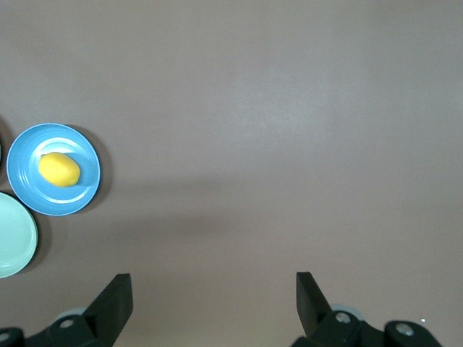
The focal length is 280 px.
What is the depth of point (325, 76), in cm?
57.9
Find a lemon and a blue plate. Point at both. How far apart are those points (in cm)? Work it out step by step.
Lemon: at (58, 168), depth ~ 54.6 cm
Blue plate: at (30, 191), depth ~ 59.5 cm
Difference in the image plane ~ 10.5 cm
Depth difference = 59.5 - 54.6 = 4.9 cm
Total distance = sqrt(difference in the image plane**2 + depth difference**2) = sqrt(10.5**2 + 4.9**2) = 11.6 cm
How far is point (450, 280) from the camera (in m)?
0.634
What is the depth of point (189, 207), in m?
0.618
